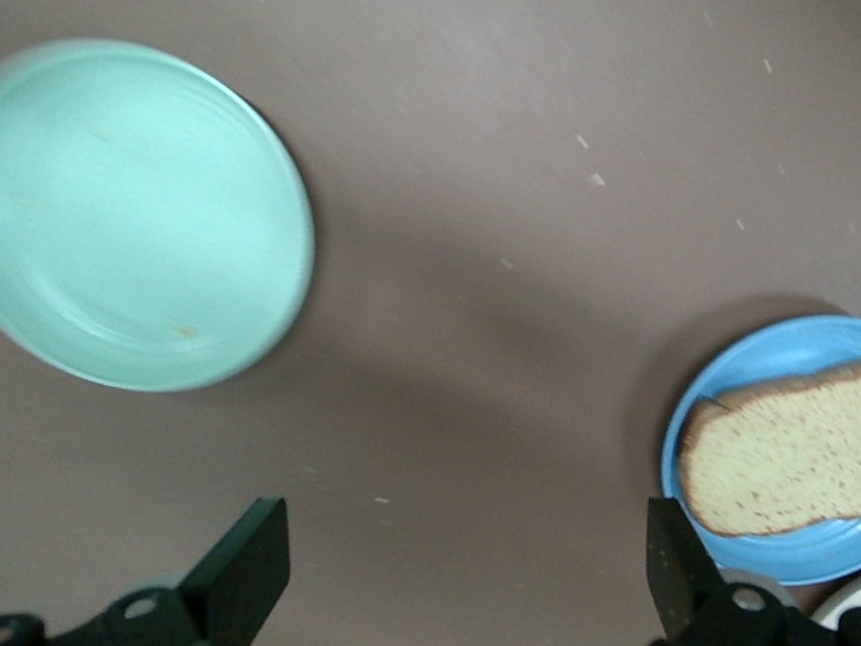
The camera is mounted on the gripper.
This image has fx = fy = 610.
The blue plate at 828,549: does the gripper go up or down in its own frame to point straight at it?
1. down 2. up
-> 1.
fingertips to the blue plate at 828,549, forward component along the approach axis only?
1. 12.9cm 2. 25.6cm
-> 2.
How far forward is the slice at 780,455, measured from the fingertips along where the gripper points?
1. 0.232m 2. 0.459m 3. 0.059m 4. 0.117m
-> 1.
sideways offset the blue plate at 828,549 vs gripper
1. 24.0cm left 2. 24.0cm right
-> 2.
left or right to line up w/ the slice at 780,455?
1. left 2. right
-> 2.
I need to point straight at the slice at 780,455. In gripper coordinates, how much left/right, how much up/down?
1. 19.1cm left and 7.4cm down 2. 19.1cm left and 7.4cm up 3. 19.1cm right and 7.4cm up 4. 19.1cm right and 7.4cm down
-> 4.
